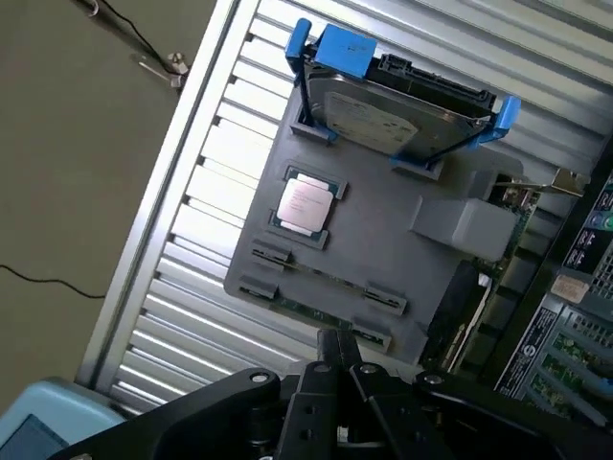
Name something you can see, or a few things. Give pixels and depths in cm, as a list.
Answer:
- ram [316, 309]: 35.0 cm

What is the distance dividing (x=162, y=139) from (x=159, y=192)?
96.1 cm

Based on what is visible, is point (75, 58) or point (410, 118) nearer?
point (410, 118)

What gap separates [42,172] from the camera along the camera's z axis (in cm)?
126.4

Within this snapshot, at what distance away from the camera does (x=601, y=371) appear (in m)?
0.26

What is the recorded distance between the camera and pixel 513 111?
0.568ft

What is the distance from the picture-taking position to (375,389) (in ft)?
0.31

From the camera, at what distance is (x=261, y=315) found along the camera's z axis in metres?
0.36

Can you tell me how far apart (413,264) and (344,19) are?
0.751ft

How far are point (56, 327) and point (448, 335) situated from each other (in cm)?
144.5

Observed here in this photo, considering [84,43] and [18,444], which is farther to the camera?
[84,43]

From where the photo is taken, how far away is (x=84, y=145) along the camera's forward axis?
4.074 ft

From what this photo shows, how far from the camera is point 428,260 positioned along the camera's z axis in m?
0.34

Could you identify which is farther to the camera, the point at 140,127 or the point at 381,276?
the point at 140,127

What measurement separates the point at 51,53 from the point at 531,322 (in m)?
1.52

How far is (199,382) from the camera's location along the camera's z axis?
37.4 cm

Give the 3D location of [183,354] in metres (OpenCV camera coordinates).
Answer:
(-0.122, 0.119, 0.373)

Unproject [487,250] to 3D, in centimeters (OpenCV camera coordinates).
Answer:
(9.7, 0.9, 20.1)
